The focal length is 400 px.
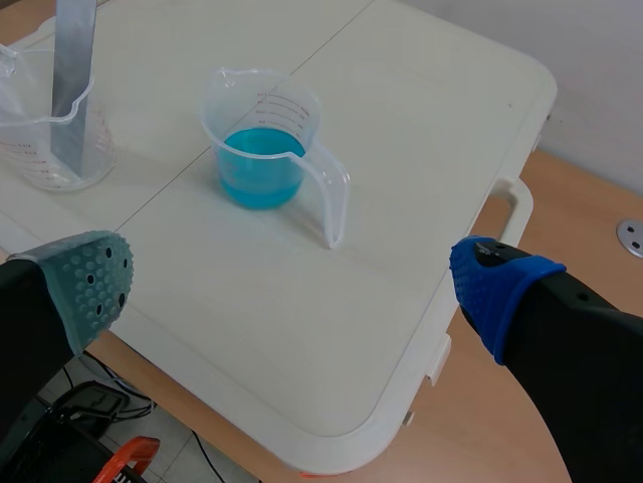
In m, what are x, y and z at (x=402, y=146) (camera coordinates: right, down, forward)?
(0.077, -0.096, 0.407)

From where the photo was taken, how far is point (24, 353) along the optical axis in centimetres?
7.8

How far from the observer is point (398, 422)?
0.906 ft

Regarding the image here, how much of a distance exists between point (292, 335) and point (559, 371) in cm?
24.0

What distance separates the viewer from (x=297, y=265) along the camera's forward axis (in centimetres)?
33.0

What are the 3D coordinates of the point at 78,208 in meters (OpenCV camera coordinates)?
(-0.216, -0.026, 0.338)

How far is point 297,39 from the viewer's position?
475 mm

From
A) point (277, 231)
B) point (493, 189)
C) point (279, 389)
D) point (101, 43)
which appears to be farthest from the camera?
point (101, 43)

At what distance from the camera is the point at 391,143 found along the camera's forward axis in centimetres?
40.7

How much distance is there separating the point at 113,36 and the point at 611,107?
728 millimetres

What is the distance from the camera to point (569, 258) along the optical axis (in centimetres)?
62.6

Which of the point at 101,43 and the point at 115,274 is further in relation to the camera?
the point at 101,43

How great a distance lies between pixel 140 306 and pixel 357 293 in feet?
0.56

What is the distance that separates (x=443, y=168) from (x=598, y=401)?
353 mm

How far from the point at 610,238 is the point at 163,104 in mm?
705

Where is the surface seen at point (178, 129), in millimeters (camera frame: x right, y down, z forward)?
(-149, -110, 391)

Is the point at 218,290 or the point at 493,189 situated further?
the point at 493,189

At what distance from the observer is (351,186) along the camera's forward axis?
1.234ft

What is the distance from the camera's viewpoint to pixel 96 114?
31.6 centimetres

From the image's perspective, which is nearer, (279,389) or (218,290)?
(279,389)

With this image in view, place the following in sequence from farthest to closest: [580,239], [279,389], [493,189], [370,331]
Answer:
1. [580,239]
2. [493,189]
3. [370,331]
4. [279,389]

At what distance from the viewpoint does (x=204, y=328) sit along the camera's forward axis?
297 millimetres

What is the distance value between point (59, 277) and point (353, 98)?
39.6 centimetres
